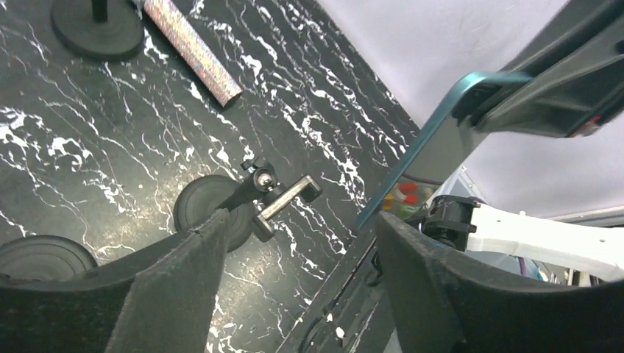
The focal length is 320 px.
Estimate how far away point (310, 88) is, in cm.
61.3
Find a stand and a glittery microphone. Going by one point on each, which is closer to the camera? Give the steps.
Stand: pixel (96, 26), depth: about 42.6 cm
Glittery microphone: pixel (196, 48), depth: about 47.0 cm
Depths: 42.6 < 47.0
Closer to the camera: stand
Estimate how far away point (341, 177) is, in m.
0.59
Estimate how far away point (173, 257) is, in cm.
8.7
